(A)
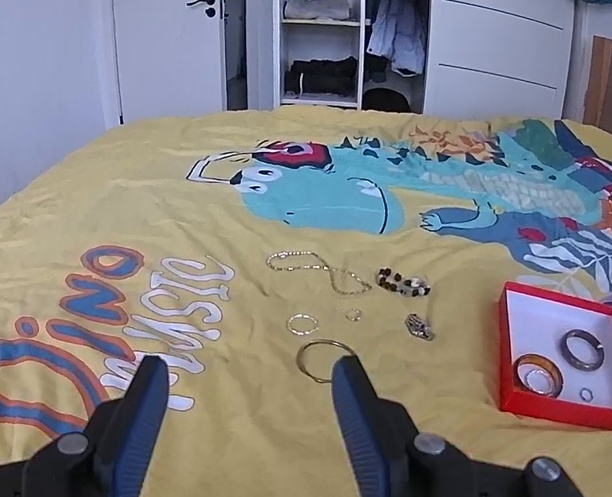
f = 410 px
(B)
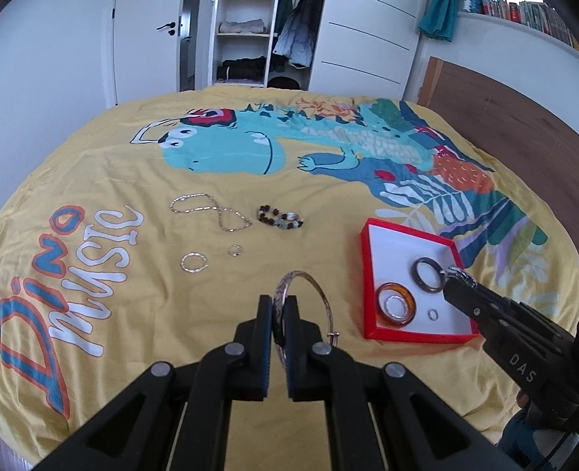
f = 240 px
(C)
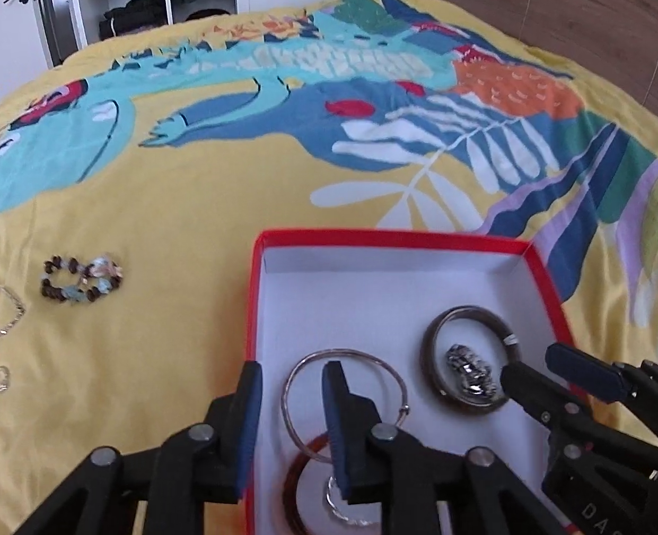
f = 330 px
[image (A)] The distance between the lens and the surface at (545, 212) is 32.3 inches.
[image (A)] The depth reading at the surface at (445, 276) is 24.3 inches.
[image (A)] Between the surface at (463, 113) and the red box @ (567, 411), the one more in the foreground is the red box @ (567, 411).
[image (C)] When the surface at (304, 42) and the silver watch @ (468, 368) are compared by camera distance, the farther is the surface at (304, 42).
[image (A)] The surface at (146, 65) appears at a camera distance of 81.8 inches.
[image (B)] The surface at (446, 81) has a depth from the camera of 39.2 inches.
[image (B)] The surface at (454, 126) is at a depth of 40.4 inches.
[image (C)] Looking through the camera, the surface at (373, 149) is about 12.4 inches away.
